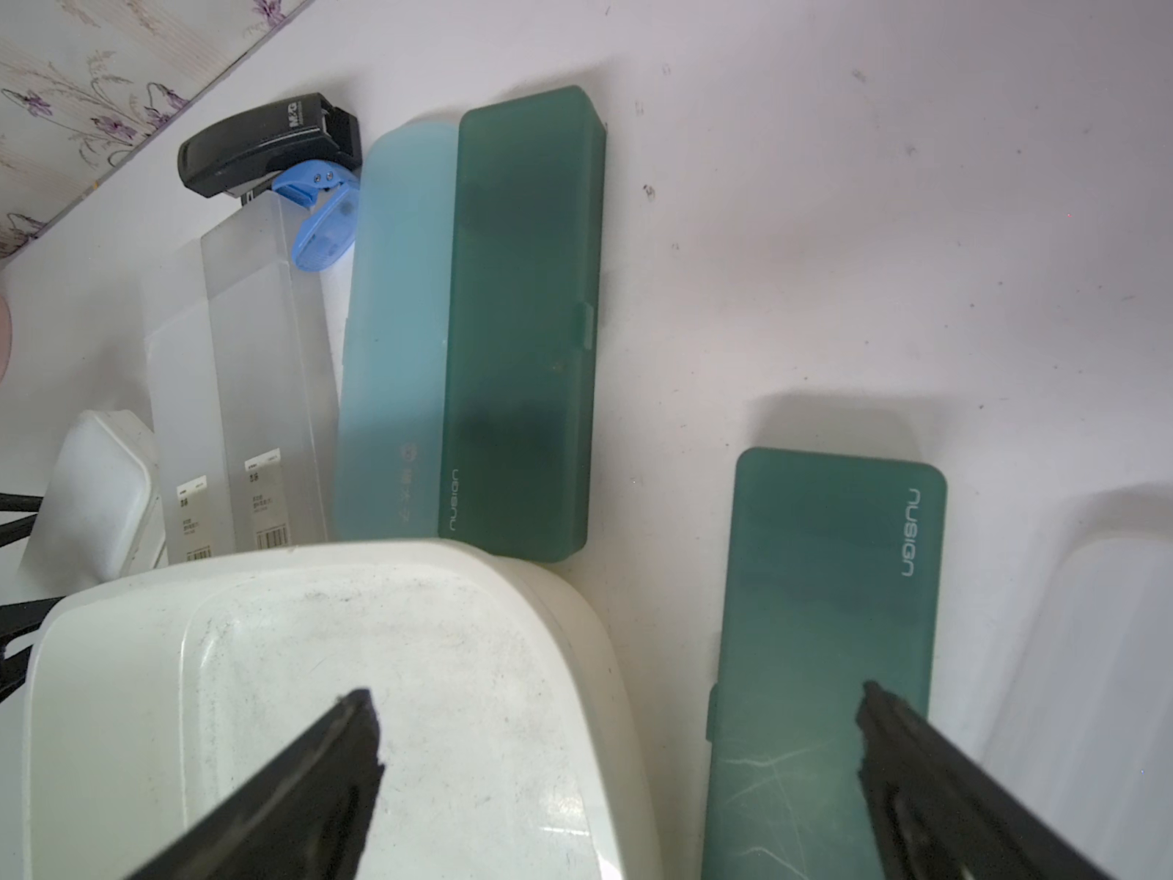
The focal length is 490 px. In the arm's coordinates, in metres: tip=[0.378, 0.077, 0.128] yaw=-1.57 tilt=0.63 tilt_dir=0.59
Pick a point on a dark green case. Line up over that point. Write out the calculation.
Dark green case: pixel (824, 609)
Going straight down, the gripper lands at: (716, 581)
Offset right in the picture ≈ 0.041 m
Offset up in the picture ≈ -0.001 m
Picture right, in the arm's axes = (cos(yaw), sin(yaw)) = (cos(-1.57), sin(-1.57)) = (0.001, -1.000)
Picture up, in the arm's axes = (-sin(yaw), cos(yaw)) = (1.000, 0.001)
Move = offset right × picture right + offset up × picture up = 0.041 × (0.001, -1.000) + (-0.001) × (1.000, 0.001) = (-0.001, -0.041) m
Goal = tip + move = (0.378, 0.077) + (-0.001, -0.041) = (0.377, 0.036) m
Length of the move = √((-0.001)² + (-0.041)²) = 0.041 m
Already lined up (within 0.02 m)? 0.041 ≥ 0.02, so no
